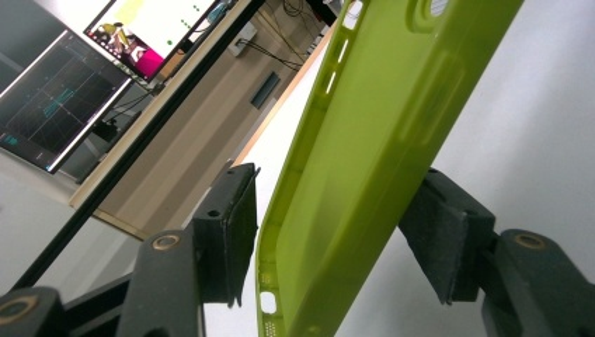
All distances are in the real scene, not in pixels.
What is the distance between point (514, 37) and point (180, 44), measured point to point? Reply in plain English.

About 1.78 metres, straight-line.

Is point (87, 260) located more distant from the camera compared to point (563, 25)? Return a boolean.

True

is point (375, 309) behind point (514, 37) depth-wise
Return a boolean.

False

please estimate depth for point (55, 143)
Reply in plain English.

Point (55, 143) sits about 1.50 metres away.

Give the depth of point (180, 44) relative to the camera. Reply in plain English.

It's 1.68 metres away.

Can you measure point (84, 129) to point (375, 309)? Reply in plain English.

1.82 metres

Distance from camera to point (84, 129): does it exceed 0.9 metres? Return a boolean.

True

